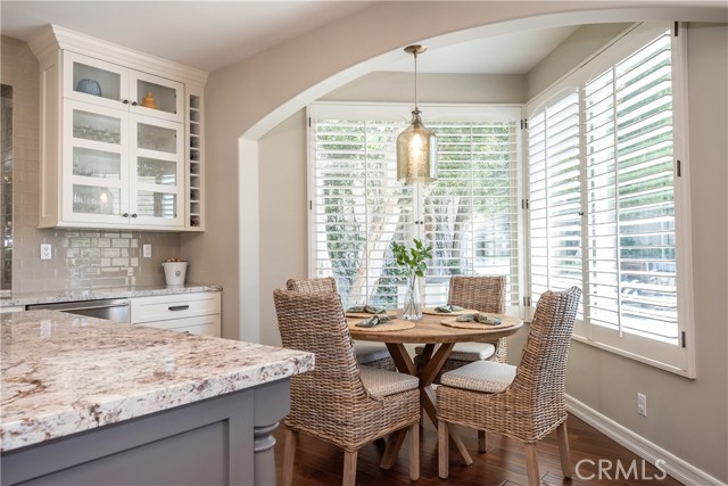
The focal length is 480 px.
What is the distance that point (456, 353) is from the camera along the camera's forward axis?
3.09 m

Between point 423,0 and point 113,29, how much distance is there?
6.70 feet

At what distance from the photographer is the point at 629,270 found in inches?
107

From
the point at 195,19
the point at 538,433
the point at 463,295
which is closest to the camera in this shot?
the point at 538,433

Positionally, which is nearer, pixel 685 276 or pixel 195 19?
pixel 685 276

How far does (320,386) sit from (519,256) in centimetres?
247

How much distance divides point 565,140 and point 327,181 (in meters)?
1.84

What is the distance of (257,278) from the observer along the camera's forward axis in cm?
382

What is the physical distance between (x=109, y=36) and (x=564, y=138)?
3.26m

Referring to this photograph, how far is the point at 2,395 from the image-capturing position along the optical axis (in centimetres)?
74

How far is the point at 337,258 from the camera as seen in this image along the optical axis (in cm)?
392

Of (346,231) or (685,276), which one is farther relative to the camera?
(346,231)

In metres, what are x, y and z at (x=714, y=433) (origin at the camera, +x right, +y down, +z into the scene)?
(1.60, 0.87, 2.18)

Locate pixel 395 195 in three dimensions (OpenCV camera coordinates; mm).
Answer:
(260, -398, 3973)

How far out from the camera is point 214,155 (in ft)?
12.9

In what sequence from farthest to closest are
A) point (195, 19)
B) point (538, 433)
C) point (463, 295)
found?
point (463, 295)
point (195, 19)
point (538, 433)

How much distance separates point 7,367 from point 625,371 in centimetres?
298

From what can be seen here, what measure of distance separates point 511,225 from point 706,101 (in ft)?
6.42

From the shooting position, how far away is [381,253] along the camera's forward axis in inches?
155

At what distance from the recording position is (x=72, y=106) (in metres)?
3.22

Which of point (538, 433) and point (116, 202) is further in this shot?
point (116, 202)

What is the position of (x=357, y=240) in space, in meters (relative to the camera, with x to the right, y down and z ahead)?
(-0.05, -0.02, 3.92)

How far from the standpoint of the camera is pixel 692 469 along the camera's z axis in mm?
2289
